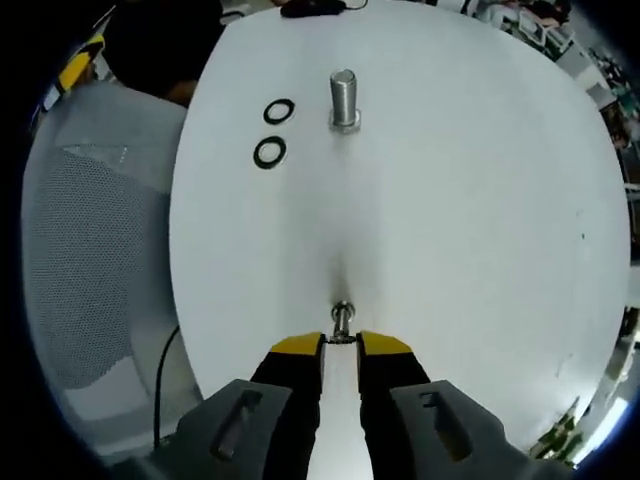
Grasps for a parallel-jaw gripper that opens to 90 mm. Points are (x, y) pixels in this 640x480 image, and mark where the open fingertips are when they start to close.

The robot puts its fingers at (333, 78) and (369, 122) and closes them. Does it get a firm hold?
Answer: Yes

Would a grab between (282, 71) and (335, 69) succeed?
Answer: No

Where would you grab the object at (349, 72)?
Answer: [[311, 97], [379, 104]]

